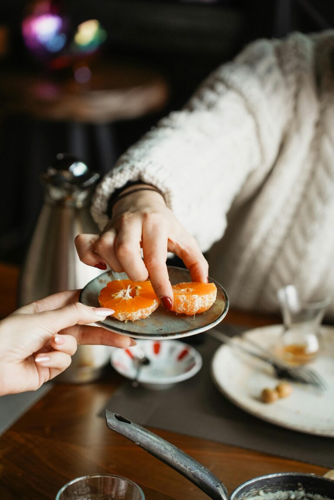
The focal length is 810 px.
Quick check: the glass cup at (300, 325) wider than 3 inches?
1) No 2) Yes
1)
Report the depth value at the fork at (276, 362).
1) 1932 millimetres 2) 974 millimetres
2)
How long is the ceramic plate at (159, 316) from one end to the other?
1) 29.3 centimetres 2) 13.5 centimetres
2)
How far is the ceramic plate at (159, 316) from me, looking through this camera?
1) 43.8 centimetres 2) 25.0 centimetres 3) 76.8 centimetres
3)
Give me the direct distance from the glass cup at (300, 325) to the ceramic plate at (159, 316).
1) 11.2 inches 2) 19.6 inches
1)
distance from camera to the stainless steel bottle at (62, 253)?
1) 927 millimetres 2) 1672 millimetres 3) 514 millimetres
1)
